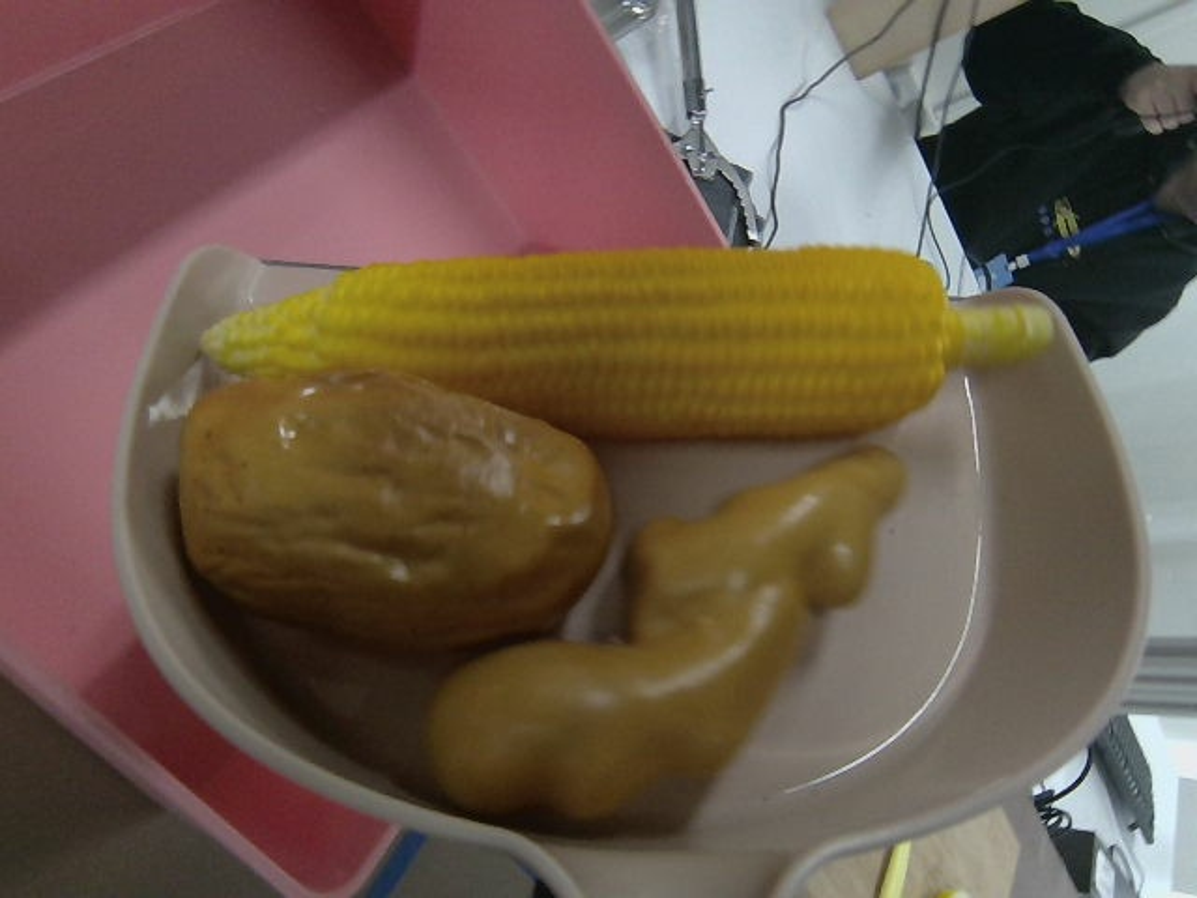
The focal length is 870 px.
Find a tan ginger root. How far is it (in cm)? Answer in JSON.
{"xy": [558, 728], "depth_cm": 14.5}
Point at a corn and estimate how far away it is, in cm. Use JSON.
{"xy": [812, 341], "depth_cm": 18.6}
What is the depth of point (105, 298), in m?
0.303
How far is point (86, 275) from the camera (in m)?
0.299
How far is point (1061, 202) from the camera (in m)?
1.459
